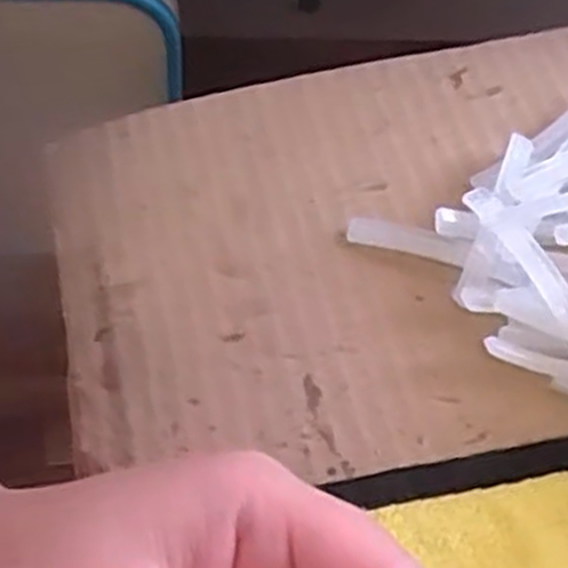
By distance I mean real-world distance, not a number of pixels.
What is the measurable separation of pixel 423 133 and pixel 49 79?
0.580ft

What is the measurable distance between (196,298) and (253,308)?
0.060 ft

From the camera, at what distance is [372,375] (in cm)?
26.8

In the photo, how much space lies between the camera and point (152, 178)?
0.999 ft

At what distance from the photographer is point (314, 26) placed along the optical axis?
443 mm

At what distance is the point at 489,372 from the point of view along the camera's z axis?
0.265 m

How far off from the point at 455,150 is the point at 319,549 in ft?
0.570

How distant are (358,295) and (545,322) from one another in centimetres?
5.6

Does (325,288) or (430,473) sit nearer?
(430,473)

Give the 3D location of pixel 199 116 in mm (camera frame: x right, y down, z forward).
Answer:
(-30, -60, 318)

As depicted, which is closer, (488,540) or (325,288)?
(488,540)

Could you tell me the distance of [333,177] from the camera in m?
0.302

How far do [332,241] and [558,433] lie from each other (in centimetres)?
8.9

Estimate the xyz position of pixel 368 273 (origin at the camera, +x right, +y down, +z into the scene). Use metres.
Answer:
(0.026, -0.003, 0.283)

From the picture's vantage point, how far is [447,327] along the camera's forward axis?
27.4 cm

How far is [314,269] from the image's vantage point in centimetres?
28.5

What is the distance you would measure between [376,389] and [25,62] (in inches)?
8.65

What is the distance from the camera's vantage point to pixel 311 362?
0.268 m

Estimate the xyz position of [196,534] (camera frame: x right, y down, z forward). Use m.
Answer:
(-0.018, 0.050, 0.182)

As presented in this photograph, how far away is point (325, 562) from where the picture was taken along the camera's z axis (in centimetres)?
17.9
